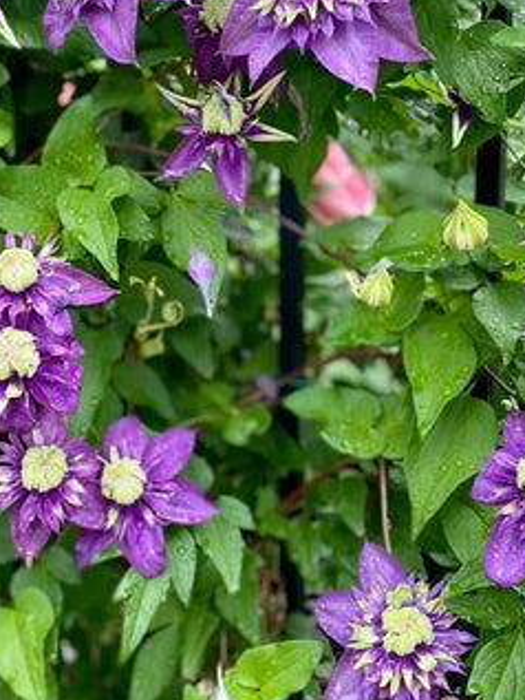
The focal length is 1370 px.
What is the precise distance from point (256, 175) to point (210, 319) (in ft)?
0.64

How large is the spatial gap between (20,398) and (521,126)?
360 millimetres

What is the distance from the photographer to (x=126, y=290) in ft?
3.02

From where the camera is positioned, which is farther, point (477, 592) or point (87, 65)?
point (87, 65)

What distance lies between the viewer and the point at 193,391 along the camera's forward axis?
3.48ft

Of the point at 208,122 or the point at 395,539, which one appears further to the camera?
the point at 395,539

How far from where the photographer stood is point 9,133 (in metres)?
0.85

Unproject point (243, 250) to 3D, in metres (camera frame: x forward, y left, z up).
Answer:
(1.17, 0.02, 0.09)

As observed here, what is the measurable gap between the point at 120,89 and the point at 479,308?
0.99 ft

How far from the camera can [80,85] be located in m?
0.98

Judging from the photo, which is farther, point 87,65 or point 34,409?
point 87,65

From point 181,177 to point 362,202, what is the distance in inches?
20.0

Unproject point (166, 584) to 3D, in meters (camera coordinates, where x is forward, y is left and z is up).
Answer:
(0.87, 0.06, -0.15)

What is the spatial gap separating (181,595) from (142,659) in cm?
13

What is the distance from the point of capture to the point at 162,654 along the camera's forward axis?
0.99 metres

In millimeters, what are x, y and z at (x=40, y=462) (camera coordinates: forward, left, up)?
(797, 129, -65)

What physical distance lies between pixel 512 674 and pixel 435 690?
53 mm

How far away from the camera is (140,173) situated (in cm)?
90

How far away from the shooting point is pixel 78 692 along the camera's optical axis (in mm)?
1221

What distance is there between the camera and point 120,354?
3.03 ft

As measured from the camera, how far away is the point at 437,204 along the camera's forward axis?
1432 mm
